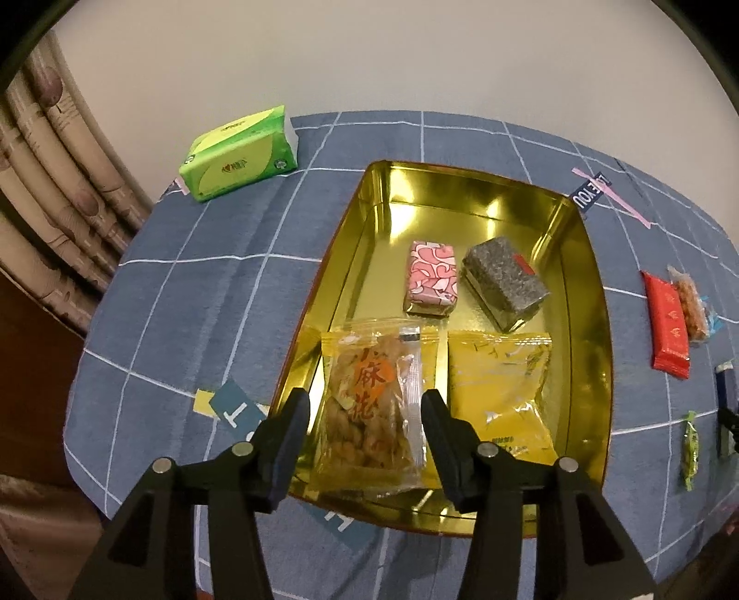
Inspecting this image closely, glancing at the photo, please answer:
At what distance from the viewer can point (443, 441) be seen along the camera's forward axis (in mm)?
83

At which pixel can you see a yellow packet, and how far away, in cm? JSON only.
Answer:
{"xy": [504, 392], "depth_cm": 14.5}

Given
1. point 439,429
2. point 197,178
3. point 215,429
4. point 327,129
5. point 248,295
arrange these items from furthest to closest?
point 327,129
point 197,178
point 248,295
point 215,429
point 439,429

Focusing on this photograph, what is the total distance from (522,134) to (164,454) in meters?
0.555

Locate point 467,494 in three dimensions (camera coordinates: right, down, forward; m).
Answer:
(0.027, 0.047, 0.062)

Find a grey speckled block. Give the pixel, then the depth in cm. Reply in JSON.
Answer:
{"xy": [504, 282], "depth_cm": 16.7}

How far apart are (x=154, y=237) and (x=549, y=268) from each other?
17.10 inches

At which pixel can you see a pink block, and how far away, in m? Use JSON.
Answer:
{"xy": [432, 276], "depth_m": 0.176}

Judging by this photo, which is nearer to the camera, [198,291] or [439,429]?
[439,429]

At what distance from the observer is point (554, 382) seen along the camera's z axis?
6.29 inches

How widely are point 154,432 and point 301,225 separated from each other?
220mm

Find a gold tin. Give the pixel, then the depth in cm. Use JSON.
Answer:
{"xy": [360, 217], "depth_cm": 20.1}

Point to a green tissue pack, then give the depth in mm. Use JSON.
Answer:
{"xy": [240, 154], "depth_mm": 250}

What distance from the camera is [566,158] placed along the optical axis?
275mm

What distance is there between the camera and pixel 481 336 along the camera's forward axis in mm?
178

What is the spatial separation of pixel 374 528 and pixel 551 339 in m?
0.173

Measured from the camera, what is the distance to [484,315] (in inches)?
7.41

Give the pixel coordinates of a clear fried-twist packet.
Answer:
(370, 406)

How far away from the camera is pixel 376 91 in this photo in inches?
12.70

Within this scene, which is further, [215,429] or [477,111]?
[477,111]

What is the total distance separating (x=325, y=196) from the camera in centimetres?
25.7

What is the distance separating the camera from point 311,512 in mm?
142

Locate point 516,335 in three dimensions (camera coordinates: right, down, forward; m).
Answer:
(0.103, 0.012, 0.174)
